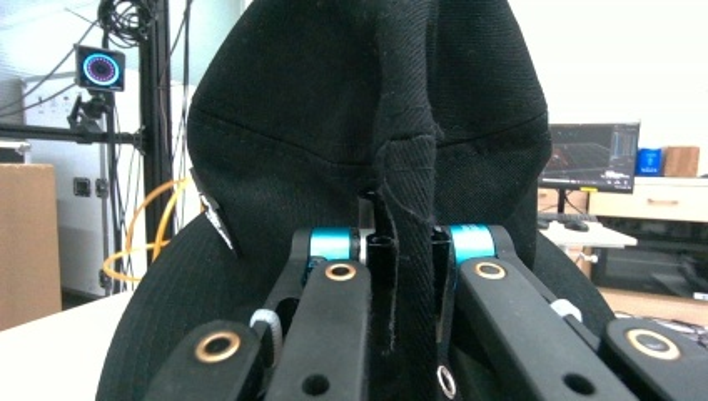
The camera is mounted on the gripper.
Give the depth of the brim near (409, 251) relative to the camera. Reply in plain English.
The brim near (409, 251) appears at a camera distance of 0.08 meters.
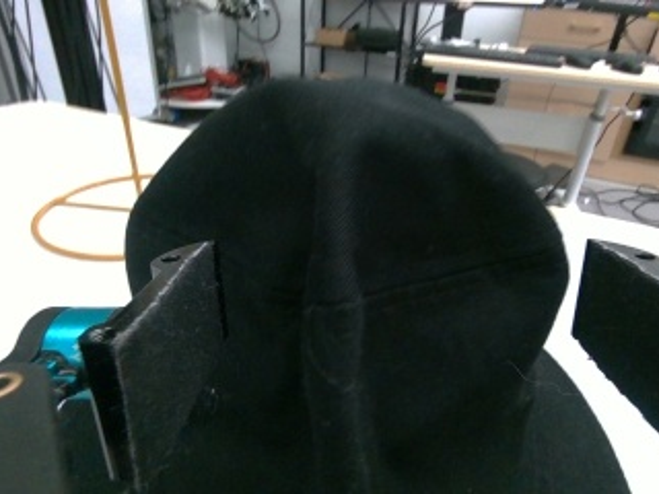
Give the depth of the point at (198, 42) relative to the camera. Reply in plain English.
The point at (198, 42) appears at a camera distance of 2.88 meters.
